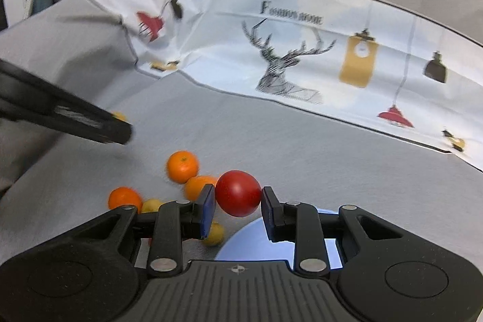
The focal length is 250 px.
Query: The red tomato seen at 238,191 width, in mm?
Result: Around 28 mm.
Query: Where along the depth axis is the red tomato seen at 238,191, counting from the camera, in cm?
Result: Around 14.3 cm.
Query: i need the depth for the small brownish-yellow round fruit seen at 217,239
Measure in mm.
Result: Around 237 mm.
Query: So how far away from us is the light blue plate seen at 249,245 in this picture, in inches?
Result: Around 9.4 in.
